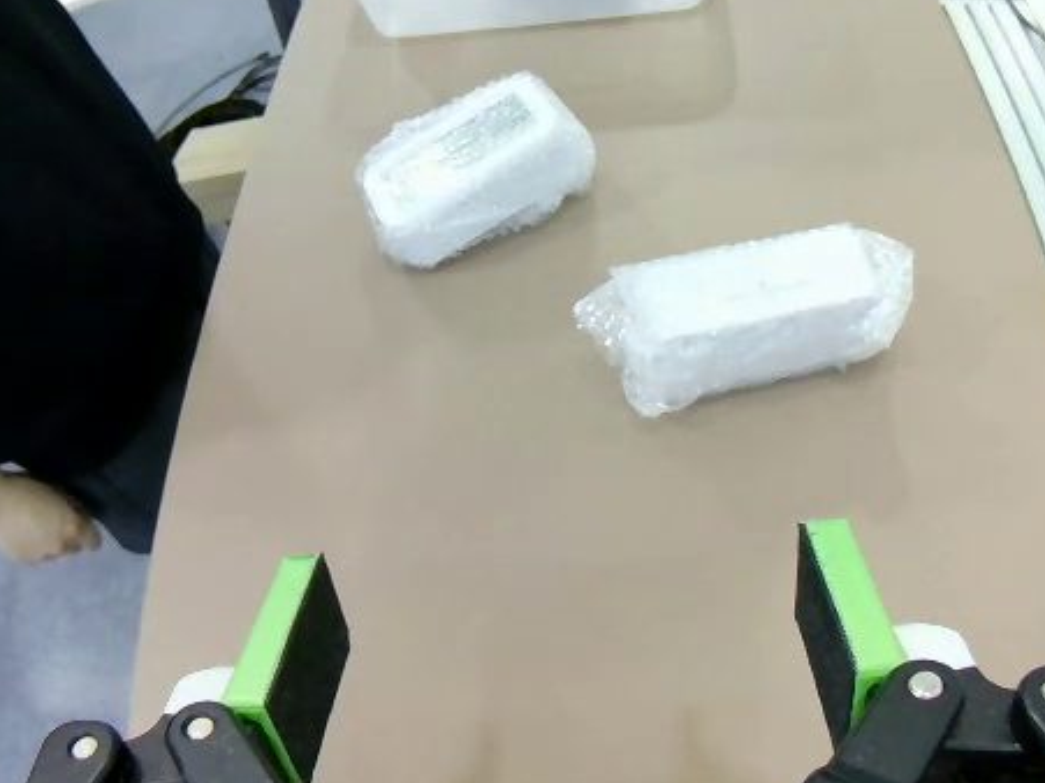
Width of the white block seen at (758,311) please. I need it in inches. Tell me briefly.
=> Side to side, the width of the white block seen at (758,311) is about 3 in.
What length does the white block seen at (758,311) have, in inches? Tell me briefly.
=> Lengthwise, the white block seen at (758,311) comes in at around 7 in.
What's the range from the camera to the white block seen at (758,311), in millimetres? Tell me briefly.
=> From the viewpoint of this photo, the white block seen at (758,311) is 431 mm away.
